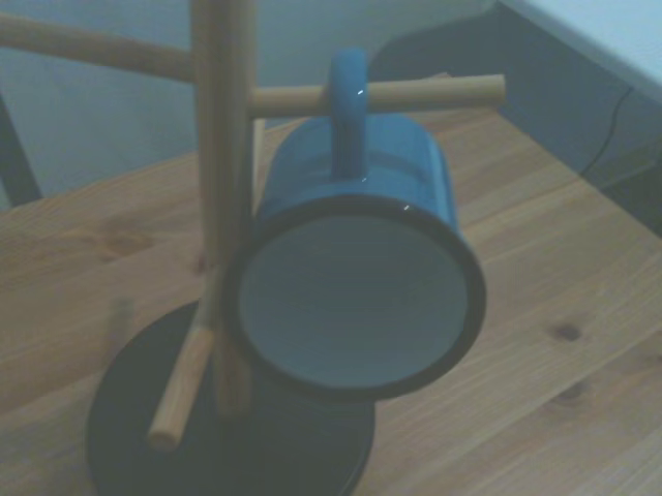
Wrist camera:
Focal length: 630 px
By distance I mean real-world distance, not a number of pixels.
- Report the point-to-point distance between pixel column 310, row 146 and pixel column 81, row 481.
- 0.229 meters
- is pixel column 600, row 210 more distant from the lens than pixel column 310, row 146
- Yep
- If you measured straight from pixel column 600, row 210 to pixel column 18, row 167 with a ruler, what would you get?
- 0.671 meters
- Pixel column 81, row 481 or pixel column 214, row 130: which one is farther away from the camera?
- Pixel column 81, row 481
